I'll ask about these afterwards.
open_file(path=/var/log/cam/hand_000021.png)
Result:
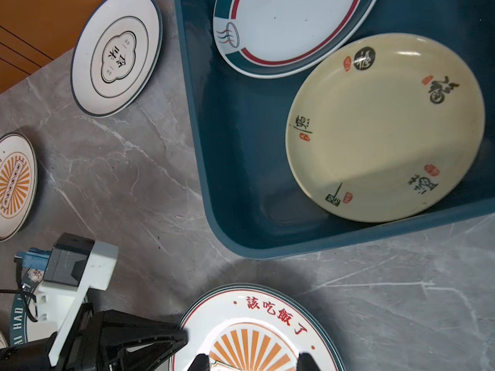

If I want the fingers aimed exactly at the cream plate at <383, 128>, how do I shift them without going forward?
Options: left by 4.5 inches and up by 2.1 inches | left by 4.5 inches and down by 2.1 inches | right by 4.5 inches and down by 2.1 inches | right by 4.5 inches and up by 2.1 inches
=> right by 4.5 inches and up by 2.1 inches
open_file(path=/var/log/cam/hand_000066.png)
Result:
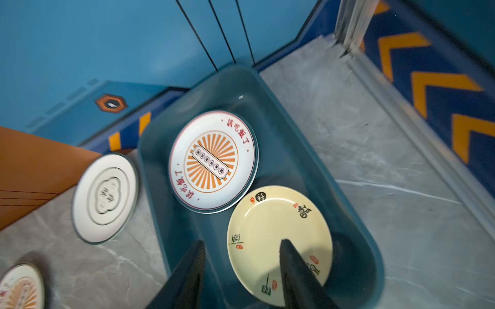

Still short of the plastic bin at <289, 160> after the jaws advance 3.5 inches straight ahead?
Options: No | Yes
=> Yes
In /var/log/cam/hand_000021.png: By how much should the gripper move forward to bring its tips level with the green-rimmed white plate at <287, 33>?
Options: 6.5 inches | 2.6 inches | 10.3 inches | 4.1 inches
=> 10.3 inches
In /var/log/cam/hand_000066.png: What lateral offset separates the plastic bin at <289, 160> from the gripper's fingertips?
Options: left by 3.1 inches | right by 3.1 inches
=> right by 3.1 inches
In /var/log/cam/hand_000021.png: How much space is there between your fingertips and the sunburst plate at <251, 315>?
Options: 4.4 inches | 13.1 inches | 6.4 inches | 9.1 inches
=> 6.4 inches
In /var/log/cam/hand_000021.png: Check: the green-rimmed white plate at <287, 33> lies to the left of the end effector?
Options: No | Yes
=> No
